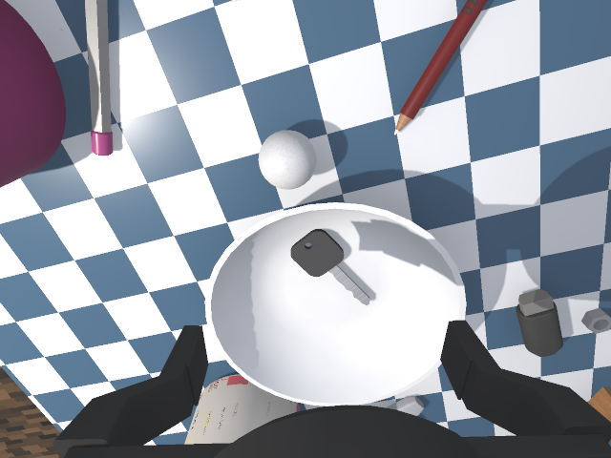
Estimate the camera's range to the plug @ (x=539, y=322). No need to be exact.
22 cm
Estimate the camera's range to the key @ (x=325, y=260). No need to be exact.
21 cm
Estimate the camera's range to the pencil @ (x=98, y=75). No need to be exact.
17 cm
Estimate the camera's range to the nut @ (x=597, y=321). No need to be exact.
22 cm
